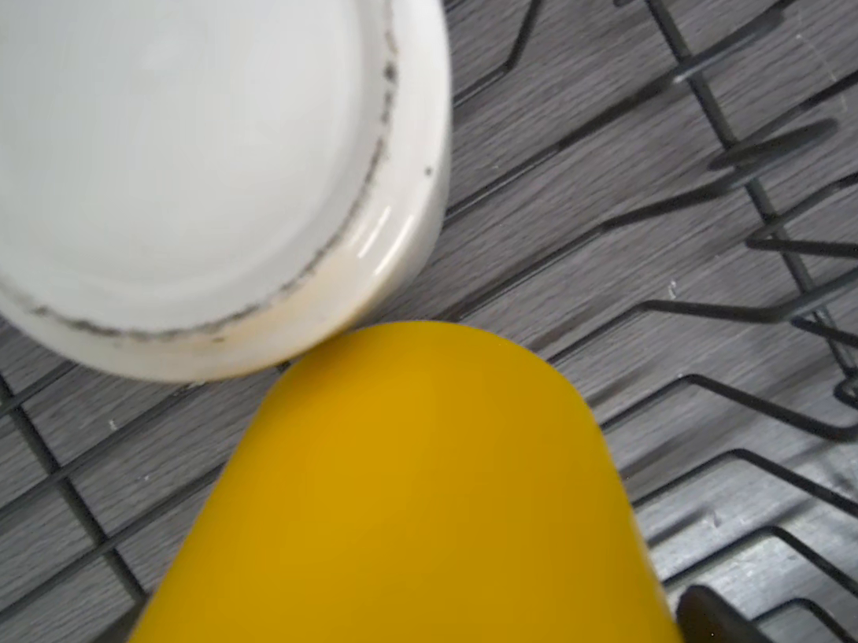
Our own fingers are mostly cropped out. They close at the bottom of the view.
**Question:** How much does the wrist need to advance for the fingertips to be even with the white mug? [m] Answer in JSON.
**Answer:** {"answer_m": 0.010}

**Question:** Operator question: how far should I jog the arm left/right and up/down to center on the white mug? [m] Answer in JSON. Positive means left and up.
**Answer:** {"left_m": 0.031, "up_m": 0.088}

